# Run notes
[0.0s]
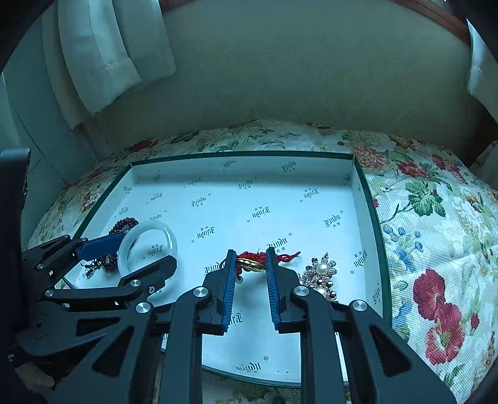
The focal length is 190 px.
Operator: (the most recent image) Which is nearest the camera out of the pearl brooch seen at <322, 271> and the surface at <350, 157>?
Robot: Going with the pearl brooch seen at <322, 271>.
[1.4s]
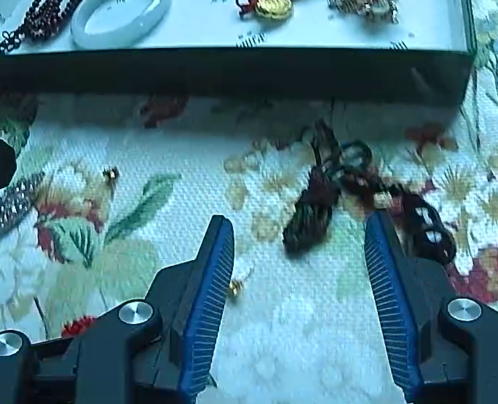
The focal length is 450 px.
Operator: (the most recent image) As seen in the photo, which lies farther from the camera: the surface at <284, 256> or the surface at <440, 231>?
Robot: Looks like the surface at <284, 256>.
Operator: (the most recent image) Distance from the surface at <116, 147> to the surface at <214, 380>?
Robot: Looks like 0.120 m.
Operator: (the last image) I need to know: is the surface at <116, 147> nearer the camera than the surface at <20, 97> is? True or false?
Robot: true
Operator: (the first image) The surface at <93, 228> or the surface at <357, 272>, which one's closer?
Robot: The surface at <357, 272> is closest.
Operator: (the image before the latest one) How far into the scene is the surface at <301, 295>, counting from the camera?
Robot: About 0.075 m from the camera.
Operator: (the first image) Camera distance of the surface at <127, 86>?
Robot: About 0.265 m from the camera.
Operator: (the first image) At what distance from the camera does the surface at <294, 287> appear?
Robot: The camera is 0.080 m from the surface at <294, 287>.
